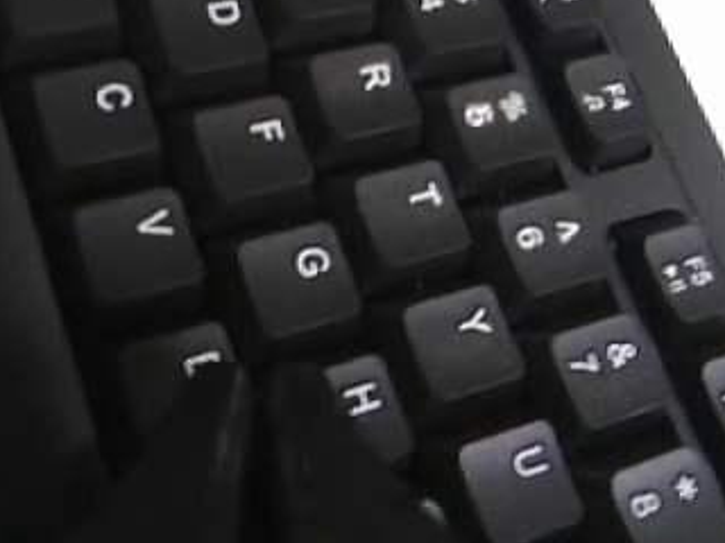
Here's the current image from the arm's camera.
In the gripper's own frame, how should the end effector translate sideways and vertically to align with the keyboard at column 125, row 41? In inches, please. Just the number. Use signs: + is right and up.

(-0.7, 1.5)

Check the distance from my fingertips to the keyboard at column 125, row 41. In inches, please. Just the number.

2.7

